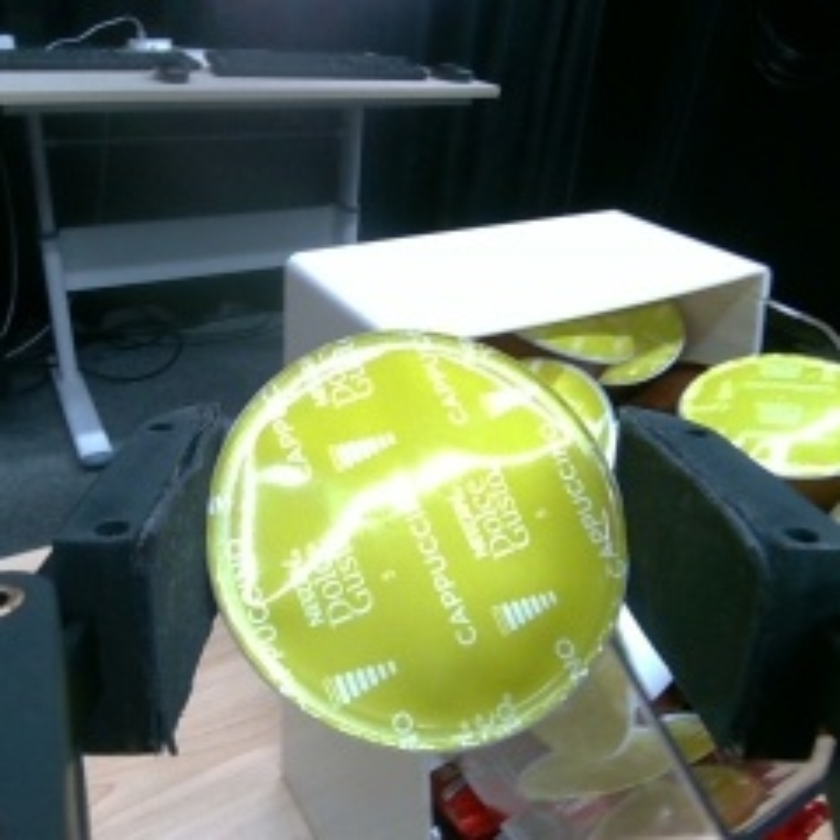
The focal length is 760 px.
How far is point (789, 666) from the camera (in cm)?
7.0
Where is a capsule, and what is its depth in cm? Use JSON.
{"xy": [414, 533], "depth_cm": 8.4}
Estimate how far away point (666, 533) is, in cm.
8.5
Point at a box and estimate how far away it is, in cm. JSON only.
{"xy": [512, 271], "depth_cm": 22.1}
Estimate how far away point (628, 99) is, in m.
1.275
